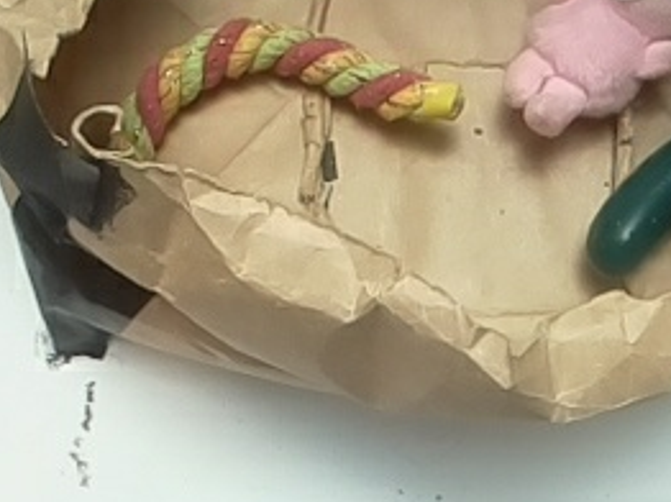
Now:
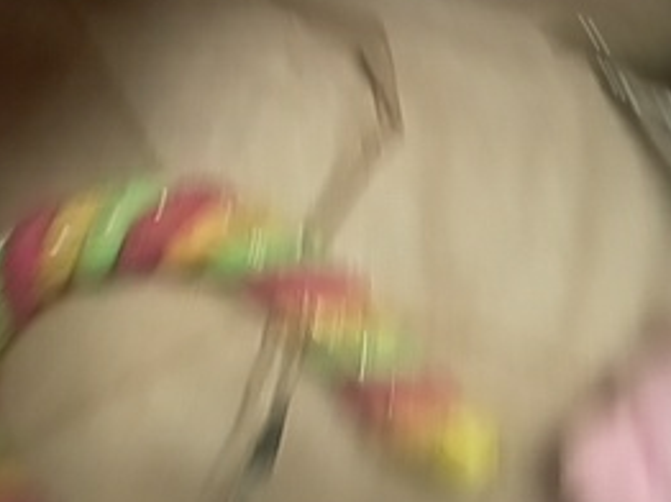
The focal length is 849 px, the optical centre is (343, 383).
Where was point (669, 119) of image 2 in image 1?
out of view
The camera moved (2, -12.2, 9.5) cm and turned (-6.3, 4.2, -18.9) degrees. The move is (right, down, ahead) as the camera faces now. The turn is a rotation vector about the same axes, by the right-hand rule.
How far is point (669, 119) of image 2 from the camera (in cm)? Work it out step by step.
Same point in image 1: out of view, so can't triangulate
Estimated depth ≈ 19.4 cm
